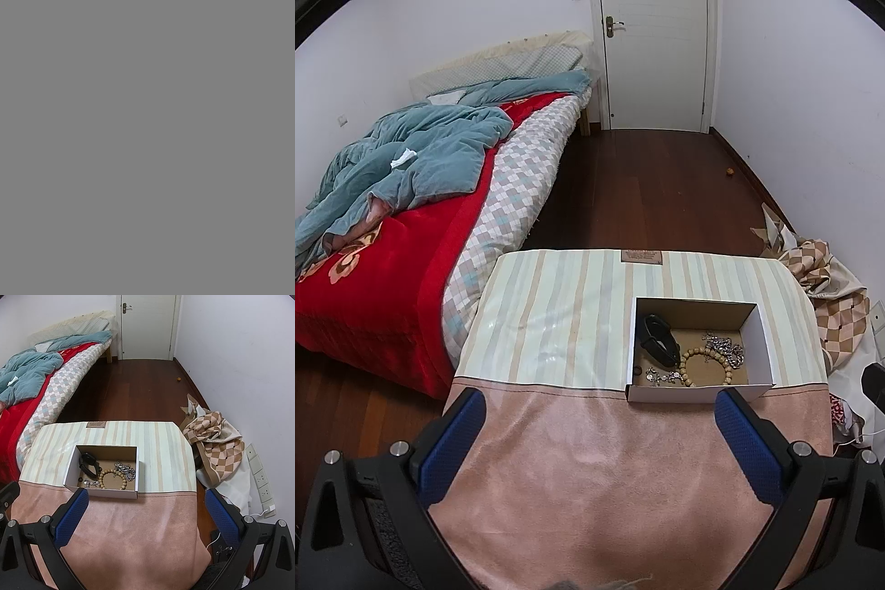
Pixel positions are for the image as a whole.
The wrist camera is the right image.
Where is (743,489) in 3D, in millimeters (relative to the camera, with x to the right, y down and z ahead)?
(187, 239, 242)

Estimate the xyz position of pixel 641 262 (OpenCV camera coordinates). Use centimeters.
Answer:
(8.9, -5.7, 47.7)

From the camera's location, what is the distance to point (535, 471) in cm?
28.7

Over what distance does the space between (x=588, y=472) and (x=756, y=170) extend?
174.4cm

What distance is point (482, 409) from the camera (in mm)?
97

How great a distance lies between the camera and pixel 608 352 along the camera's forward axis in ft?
1.249

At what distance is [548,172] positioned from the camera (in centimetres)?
75.6

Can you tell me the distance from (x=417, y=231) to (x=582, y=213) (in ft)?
2.904

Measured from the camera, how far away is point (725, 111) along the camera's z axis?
1.561m

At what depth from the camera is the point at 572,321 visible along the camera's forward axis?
41.7 centimetres

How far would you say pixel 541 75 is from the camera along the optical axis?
1508 millimetres

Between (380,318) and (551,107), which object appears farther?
(551,107)

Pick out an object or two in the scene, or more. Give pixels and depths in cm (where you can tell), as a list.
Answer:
- tiny black ring [636, 371]
- black watch band [658, 340]
- white door [656, 64]
- wooden bead bracelet [707, 364]
- cloth-covered table [574, 454]: 29.9 cm
- white cardboard box [761, 346]: 30.3 cm

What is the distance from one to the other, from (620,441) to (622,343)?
13.7 centimetres

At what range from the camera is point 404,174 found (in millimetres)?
601

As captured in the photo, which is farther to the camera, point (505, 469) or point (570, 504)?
point (505, 469)

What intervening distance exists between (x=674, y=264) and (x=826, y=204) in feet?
2.955

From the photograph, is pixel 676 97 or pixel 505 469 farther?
pixel 676 97
